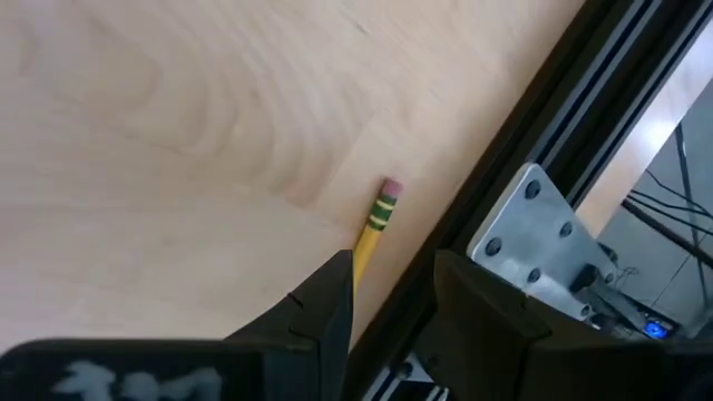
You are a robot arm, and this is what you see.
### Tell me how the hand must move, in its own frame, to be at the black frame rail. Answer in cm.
right 11.7 / up 6.6 / forward 9.1

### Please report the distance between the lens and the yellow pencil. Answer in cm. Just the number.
14.6

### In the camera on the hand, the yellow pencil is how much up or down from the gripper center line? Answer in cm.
up 0.4

